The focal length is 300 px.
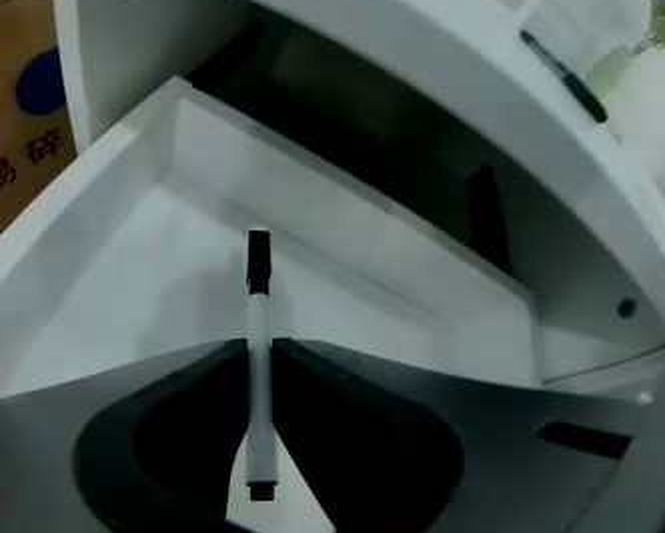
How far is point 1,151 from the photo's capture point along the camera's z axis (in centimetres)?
14.7

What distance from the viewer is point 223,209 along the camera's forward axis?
0.233 meters

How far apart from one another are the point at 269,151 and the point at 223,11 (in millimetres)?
155

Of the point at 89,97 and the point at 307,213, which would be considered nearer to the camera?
the point at 89,97

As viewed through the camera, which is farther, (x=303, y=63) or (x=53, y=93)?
(x=303, y=63)

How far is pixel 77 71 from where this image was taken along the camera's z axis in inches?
3.49

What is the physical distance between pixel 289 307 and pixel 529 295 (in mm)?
215

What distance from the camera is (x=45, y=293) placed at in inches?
4.80

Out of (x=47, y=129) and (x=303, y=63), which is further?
(x=303, y=63)

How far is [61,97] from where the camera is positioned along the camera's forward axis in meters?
0.170

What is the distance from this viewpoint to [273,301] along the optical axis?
23.2cm

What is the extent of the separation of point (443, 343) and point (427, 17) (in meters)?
0.304

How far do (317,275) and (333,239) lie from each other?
0.034 m

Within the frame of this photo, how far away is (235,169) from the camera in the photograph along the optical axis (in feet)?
0.672

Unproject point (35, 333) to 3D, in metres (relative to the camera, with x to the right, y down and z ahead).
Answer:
(-0.170, 0.051, 0.128)

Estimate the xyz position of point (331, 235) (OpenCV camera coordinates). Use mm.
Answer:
(0, -25, 246)

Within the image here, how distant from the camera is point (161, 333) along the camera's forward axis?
0.590 feet
